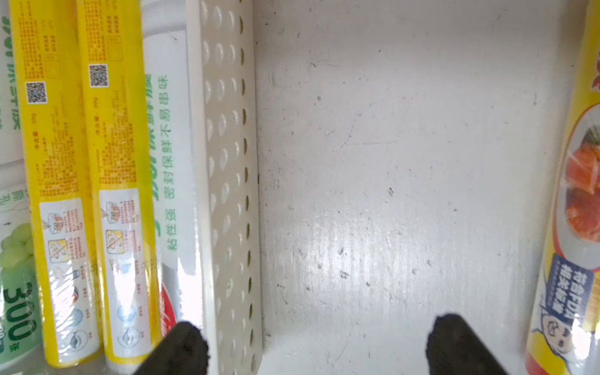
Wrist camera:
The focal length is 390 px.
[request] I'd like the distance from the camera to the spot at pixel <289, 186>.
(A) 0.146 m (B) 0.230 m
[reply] B
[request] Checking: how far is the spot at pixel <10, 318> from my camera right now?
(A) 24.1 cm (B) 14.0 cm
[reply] A
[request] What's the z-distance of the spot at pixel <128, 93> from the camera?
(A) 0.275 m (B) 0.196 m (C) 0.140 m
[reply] B
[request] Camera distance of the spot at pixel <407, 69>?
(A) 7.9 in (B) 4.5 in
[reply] A
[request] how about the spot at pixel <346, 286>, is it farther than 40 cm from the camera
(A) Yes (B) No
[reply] B
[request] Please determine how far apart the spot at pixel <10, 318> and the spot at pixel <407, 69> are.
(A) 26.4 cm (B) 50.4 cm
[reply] A
